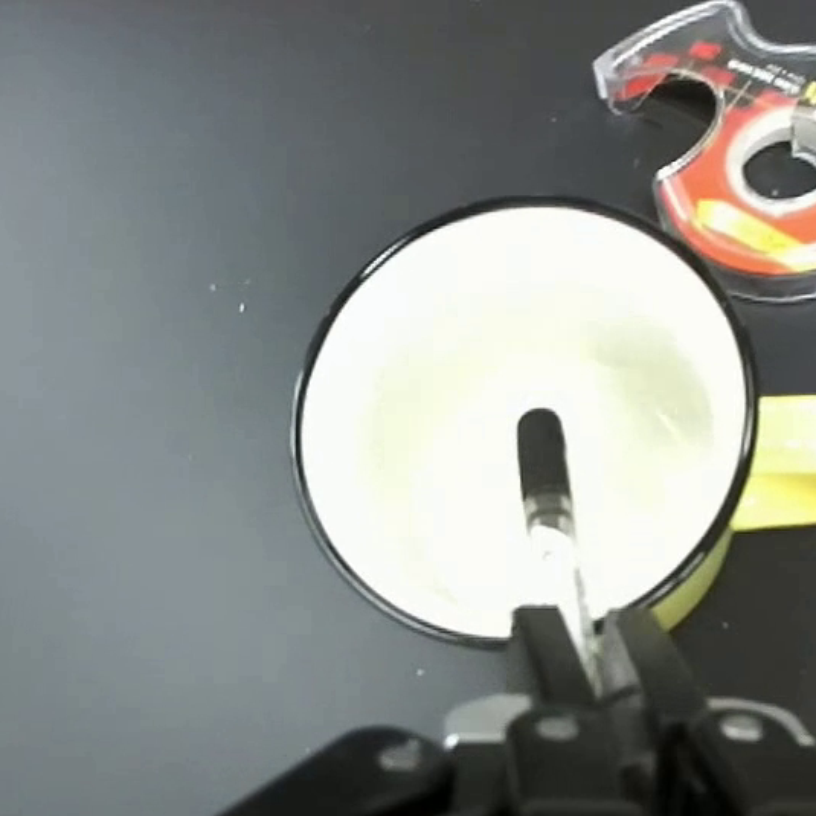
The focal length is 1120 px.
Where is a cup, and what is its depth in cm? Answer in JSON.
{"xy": [537, 307], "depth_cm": 21.1}
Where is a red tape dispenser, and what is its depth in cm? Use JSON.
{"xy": [787, 195], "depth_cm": 29.8}
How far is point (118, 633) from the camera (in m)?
0.343
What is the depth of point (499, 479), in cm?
21.2
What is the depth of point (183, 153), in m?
0.368
